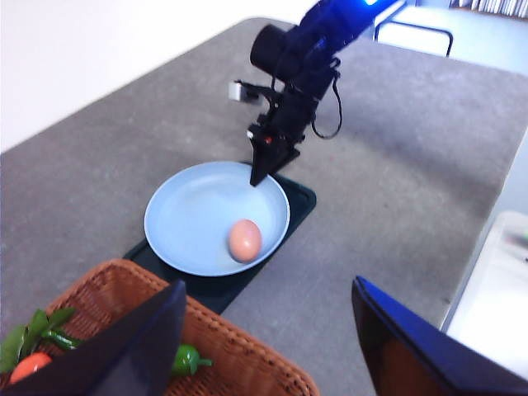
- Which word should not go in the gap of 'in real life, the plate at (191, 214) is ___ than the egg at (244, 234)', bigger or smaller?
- Smaller.
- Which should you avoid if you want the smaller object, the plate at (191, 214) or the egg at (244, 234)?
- The plate.
